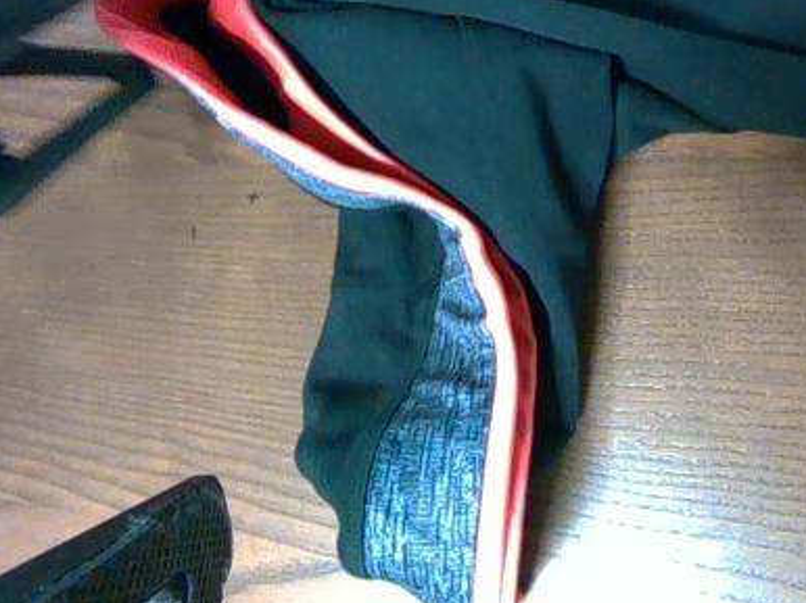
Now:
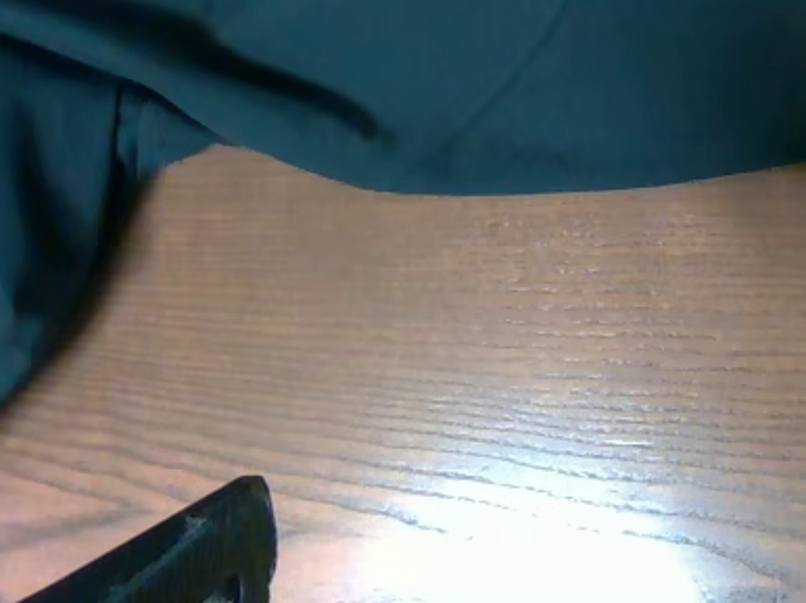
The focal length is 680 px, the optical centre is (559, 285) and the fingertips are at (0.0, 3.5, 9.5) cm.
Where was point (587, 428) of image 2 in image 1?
[634, 478]
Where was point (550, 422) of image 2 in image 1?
[600, 469]
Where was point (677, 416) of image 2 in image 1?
[725, 471]
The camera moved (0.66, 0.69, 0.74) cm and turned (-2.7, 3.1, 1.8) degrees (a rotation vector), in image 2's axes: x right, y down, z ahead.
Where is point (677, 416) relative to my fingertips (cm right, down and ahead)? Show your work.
Same point in image 1: (725, 471)
Lens distortion: small
With the camera's turn undone = (725, 471) rotated by (2.7, -3.1, -1.8) degrees = (690, 430)
Parallax in y = 430 - 416 = 14 px
Pixels from centre = 430 - 285 = 145 px
Depth = (focal length * move down - pixels from centre * move ahead) / parallax = (680 * 0.69 - 145 * 0.74) / 14 = (469.2 - 107.3) / 14 = 361.9 / 14 = 25.8 cm
Right of the camera = (x - centre x) * depth / focal length = (677 - 559) * 25.8 / 680 = 4.5 cm
Down from the camera = (y - centre y) * depth / focal length = (416 - 285) * 25.8 / 680 = 5.0 cm
Offset = (right, down, depth) - fingertips = (4.5, 5.0, 25.8) - (0.0, 3.5, 9.5) = (4.5, 1.5, 16.3) cm
Would closing now pinch that exact spot? no
